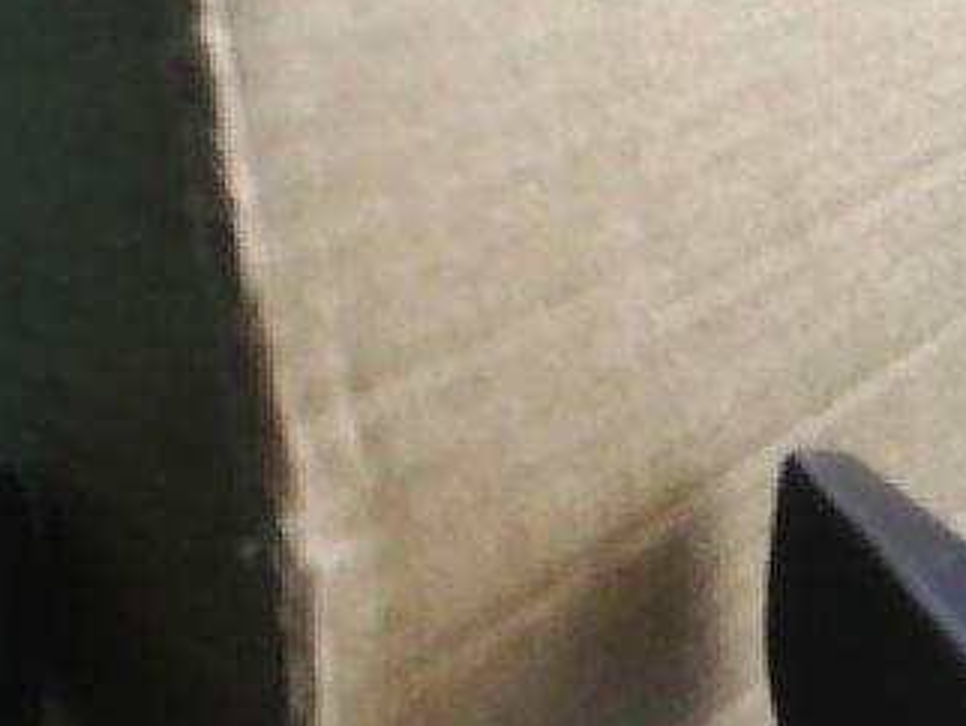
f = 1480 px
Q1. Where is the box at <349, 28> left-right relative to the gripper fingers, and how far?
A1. 0.5 centimeters left

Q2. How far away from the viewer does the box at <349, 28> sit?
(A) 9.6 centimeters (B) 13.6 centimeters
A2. (A) 9.6 centimeters

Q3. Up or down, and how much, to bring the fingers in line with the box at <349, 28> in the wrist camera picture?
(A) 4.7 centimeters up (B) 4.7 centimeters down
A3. (A) 4.7 centimeters up

